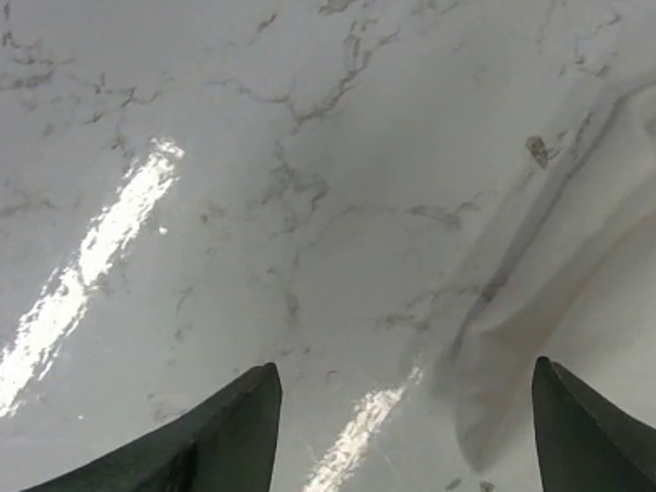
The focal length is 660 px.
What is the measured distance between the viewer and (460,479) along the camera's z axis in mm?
205

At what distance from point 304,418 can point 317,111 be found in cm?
9.0

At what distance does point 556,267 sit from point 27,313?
0.507 ft

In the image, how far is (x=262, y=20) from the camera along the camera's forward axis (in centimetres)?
18.8

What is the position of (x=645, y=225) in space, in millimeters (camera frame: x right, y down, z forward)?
(102, -7, 201)

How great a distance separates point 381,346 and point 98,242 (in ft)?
0.279

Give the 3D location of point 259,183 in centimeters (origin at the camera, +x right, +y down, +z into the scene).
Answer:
(-1.9, -1.7, 19.1)

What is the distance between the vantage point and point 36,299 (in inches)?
7.36

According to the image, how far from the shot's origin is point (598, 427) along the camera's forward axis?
0.316 ft

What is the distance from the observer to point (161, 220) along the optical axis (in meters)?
0.189

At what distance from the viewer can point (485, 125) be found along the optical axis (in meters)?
0.197

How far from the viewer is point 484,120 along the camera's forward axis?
7.73 inches

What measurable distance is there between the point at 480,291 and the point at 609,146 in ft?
0.202

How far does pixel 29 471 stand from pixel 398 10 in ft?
0.546

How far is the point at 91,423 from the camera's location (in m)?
0.191

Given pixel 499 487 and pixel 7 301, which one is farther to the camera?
pixel 499 487

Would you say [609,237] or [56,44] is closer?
[56,44]

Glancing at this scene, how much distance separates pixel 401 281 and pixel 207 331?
0.059 m

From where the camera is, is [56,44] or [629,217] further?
[629,217]

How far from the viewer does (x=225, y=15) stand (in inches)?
7.34

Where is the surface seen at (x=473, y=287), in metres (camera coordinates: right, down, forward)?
(0.045, 0.013, 0.200)
